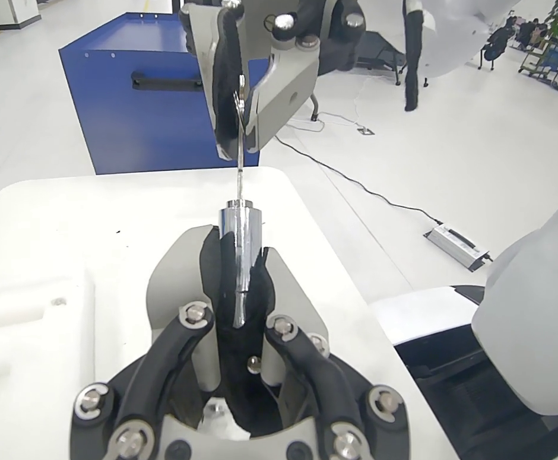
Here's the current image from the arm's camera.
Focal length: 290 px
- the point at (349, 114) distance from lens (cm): 289.4
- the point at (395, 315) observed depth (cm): 74.4
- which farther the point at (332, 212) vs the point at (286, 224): point at (332, 212)
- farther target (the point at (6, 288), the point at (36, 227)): point at (36, 227)
